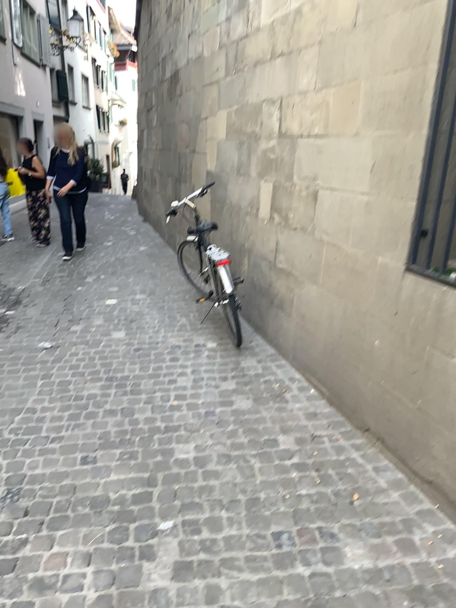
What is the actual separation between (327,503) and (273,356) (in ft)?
4.97

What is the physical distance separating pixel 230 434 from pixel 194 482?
41 cm

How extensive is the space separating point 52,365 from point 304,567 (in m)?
2.25

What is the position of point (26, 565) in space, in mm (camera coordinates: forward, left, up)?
(1873, 742, -990)

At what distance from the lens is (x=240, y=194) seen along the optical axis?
455cm

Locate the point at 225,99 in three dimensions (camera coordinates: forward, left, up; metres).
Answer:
(4.93, 0.01, 1.92)

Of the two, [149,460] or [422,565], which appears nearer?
[422,565]

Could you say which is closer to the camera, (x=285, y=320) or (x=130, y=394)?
(x=130, y=394)

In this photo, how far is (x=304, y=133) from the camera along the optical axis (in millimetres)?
3268

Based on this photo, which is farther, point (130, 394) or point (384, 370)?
point (130, 394)

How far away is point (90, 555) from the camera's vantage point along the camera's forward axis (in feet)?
6.23

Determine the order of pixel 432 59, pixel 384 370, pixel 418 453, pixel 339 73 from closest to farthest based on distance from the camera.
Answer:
pixel 432 59, pixel 418 453, pixel 384 370, pixel 339 73

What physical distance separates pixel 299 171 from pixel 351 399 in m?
1.51

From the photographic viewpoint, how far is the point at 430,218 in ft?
7.29

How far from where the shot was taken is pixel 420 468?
2.29 metres

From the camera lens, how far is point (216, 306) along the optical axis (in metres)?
4.45

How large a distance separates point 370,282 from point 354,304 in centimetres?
20

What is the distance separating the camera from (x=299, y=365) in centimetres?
343

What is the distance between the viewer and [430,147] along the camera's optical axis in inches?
85.7

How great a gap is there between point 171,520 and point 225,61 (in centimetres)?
428

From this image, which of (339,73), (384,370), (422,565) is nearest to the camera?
(422,565)

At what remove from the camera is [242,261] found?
180 inches

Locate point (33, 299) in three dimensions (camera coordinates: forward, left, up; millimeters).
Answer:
(4887, 1868, -19)
